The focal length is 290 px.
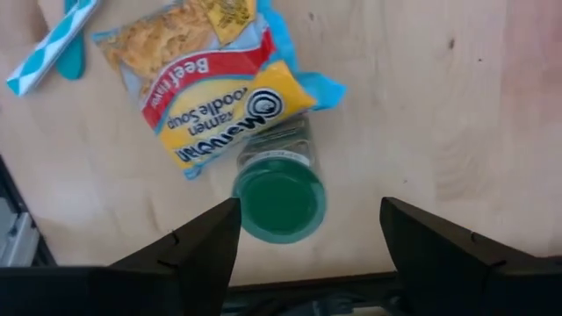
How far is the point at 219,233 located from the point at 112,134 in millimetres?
209

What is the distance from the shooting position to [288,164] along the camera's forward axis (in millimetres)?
122

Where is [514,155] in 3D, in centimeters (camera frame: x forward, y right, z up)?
(22.3, 18.4, 0.3)

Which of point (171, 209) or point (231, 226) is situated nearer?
point (231, 226)

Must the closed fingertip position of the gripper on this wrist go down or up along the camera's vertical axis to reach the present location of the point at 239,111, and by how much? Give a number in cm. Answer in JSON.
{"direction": "up", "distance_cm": 4.7}

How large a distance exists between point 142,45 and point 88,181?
15.2 cm

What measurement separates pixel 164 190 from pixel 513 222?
30.6 cm

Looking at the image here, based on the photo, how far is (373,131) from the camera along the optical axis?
22.4 cm

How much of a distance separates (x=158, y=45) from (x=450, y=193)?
24.8 centimetres

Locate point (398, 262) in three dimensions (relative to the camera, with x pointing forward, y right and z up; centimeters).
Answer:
(9.3, 3.8, -3.4)

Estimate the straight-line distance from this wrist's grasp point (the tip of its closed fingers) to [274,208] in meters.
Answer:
0.020

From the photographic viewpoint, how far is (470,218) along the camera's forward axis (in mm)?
243

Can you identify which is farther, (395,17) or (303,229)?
(395,17)

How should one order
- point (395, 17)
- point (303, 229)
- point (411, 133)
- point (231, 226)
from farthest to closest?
point (411, 133) > point (395, 17) > point (303, 229) > point (231, 226)

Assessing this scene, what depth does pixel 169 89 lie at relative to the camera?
179mm

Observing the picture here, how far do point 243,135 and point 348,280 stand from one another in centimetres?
17.5

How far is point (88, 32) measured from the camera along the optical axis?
0.213 metres

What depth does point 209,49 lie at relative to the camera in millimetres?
167

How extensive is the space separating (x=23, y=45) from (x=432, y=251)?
30.5cm

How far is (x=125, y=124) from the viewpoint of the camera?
23.7cm

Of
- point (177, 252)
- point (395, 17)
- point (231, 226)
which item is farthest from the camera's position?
point (395, 17)

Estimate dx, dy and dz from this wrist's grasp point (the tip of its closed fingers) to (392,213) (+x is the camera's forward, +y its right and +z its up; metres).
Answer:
(-0.015, 0.027, 0.000)

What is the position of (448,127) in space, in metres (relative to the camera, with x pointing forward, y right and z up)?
(0.219, 0.129, 0.025)

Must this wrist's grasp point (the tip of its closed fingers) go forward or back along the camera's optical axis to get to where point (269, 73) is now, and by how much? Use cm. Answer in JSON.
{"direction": "forward", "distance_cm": 4.6}

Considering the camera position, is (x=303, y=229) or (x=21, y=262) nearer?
(x=303, y=229)

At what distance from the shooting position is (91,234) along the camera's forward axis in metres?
0.278

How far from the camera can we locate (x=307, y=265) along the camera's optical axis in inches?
10.66
